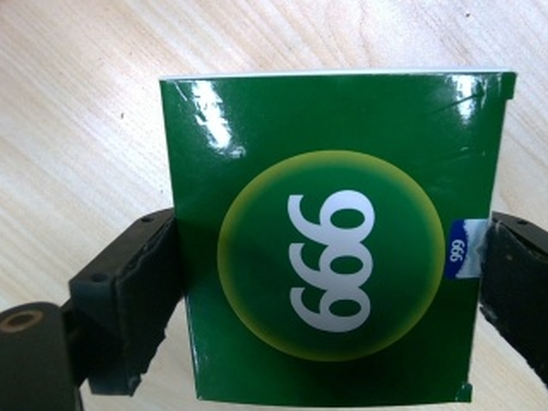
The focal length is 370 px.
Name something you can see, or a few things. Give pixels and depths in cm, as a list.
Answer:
- small green carton (334, 257): 8.6 cm

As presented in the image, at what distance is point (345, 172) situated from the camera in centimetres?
8.1

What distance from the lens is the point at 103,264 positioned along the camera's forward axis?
7.1 centimetres

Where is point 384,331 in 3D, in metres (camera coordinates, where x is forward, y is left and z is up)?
(0.090, -0.027, -0.031)

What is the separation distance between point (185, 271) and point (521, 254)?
0.075 meters

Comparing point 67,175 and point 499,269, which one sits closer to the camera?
point 499,269

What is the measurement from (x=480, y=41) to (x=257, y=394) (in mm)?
151

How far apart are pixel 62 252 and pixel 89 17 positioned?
0.348ft

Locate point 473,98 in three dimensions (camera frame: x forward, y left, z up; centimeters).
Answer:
(7.4, -4.1, 2.2)

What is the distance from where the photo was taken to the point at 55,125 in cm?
16.7

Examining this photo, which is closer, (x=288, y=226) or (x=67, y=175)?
(x=288, y=226)

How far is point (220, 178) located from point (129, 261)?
26 millimetres

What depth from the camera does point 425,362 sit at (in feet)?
0.300

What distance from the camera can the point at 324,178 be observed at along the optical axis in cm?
8.1

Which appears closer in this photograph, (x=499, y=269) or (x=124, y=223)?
(x=499, y=269)

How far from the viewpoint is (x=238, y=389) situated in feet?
0.325

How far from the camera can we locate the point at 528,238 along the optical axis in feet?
0.241

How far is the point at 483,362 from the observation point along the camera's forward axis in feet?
0.586
